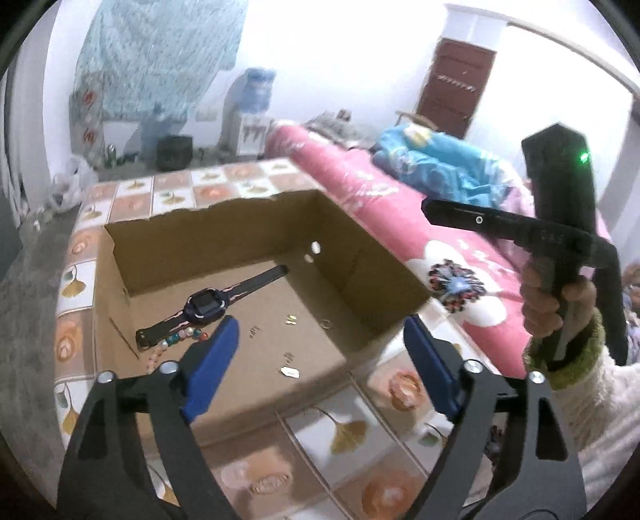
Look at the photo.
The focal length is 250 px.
What depth does the camera see the point at <436, 142> at? Tell me briefly.
Answer: Somewhere near 76.9 cm.
How far is it from the point at <305, 50> over to the point at <436, 142>? Tell me briefly.
Answer: Around 168.8 cm.
depth of the point at <452, 315>
Answer in a sentence.
Answer: That's 39.7 cm.
Let me know the depth of the point at <389, 87>. Answer in a sentence.
Answer: The depth is 225.7 cm.
What's the distance from my viewpoint to the point at <305, 50>? Tell me briefly.
Answer: About 158.4 cm from the camera.
Guess how far the point at <197, 205> is from the lens. Tell me briefly.
Answer: About 43.2 cm.
in the picture how much farther away the point at <335, 85> is than the point at <288, 364>
Tell me briefly.
Answer: Close to 171.3 cm.
If you measured straight from the point at <389, 87> to the point at <197, 205> with a ruler, what would you get? Tell me briefly.
Answer: Roughly 276.8 cm.
